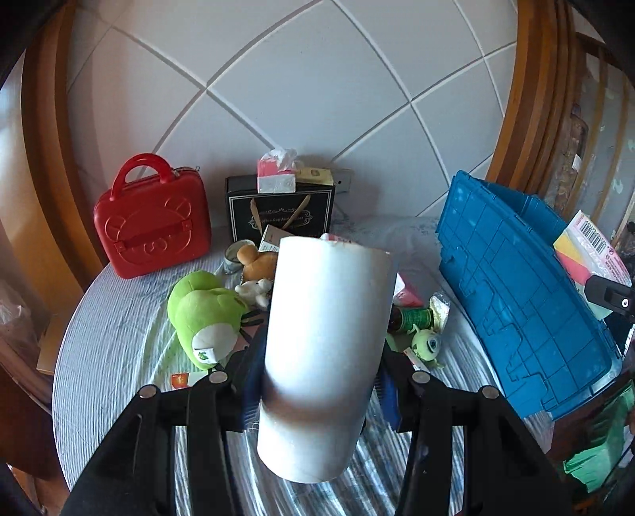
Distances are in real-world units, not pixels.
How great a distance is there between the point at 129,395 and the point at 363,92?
926 millimetres

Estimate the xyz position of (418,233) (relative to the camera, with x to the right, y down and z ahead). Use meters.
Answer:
(0.364, -0.126, 0.821)

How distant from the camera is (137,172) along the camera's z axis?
0.444 meters

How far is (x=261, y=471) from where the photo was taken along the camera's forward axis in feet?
0.906

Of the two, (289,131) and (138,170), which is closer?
(138,170)

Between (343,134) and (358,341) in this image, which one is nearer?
(358,341)

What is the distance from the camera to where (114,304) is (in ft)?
1.514

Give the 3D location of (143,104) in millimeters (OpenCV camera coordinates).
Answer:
(-456, -435, 408)

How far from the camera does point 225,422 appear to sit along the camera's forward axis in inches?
2.55

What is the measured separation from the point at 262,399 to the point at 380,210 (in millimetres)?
854

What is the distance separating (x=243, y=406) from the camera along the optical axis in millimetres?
70

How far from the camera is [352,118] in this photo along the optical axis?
0.610m

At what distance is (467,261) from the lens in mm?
492

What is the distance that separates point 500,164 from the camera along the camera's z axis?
2.283ft

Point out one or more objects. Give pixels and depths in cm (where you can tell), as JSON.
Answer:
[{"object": "green frog plush", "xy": [206, 314], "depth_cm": 33.1}, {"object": "pad pack", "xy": [591, 250]}, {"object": "red case", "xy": [153, 226], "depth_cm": 46.9}, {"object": "green one-eyed toy", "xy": [427, 343], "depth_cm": 43.0}, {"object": "white paper roll", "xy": [324, 349], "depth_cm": 8.1}, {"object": "green bottle", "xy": [413, 318], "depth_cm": 46.9}]

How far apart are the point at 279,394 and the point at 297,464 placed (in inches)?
1.51

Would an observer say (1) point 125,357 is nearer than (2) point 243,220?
Yes

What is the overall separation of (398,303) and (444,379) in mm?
196
